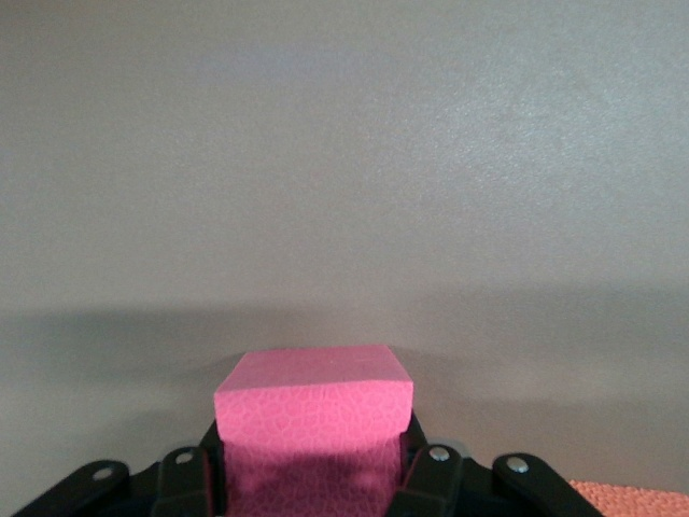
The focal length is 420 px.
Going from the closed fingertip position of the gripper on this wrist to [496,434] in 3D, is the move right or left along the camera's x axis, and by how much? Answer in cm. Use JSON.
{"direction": "right", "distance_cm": 7.7}

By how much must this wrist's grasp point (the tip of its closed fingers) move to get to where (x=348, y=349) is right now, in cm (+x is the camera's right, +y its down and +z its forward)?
(1.1, -2.2, 1.1)

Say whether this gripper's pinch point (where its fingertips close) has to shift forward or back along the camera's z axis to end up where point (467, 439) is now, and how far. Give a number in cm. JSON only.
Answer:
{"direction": "forward", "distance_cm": 2.1}

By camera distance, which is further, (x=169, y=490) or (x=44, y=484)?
(x=44, y=484)

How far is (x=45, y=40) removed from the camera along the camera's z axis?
0.582 ft

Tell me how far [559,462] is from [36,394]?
0.24m

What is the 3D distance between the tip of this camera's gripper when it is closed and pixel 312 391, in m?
0.05

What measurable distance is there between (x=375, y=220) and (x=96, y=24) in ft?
0.48

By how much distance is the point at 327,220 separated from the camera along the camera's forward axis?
0.18m

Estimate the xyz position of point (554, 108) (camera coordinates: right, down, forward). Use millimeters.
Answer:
(87, -64, 173)

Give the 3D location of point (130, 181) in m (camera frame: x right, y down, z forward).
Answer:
(-0.094, -0.034, 0.181)

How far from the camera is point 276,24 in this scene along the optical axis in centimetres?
17.4

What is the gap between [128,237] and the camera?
0.599 feet

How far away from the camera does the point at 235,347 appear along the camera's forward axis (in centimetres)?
18.5

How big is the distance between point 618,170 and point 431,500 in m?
0.16

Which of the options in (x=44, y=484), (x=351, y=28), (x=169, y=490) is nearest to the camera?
(x=169, y=490)

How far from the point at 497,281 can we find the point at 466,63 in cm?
9.3

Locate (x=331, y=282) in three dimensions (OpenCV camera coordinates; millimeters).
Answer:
(-7, 10, 181)

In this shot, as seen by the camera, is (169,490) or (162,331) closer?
(169,490)

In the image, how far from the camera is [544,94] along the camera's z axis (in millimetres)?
173

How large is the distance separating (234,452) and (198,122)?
0.13 meters

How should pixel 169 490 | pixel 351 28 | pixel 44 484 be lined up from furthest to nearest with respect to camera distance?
pixel 44 484 → pixel 351 28 → pixel 169 490

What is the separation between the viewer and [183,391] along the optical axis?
0.614ft

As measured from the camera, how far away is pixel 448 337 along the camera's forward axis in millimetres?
181

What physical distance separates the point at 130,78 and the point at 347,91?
9.3cm

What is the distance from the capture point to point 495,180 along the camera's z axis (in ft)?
0.58
